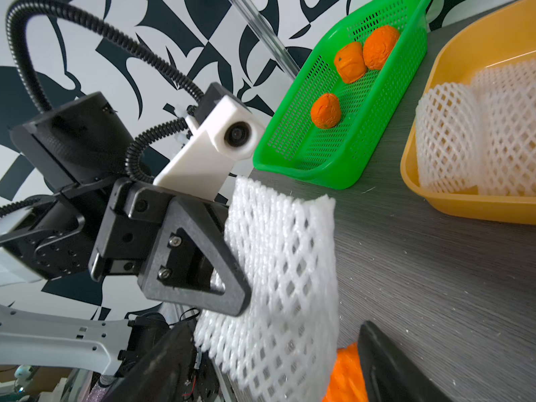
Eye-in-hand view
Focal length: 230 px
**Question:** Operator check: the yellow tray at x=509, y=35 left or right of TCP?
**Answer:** Right, judging by the image.

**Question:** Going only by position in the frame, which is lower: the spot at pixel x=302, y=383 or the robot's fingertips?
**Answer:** In the frame, the spot at pixel x=302, y=383 appears lower than the robot's fingertips.

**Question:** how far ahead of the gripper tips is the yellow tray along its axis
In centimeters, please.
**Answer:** Still 27 cm.

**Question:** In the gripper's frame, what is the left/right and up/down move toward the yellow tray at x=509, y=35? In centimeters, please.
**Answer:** It's 28 cm to the right and 14 cm up in the gripper's frame.

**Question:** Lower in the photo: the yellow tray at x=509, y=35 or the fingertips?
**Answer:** In the photo, the fingertips appear lower than the yellow tray at x=509, y=35.

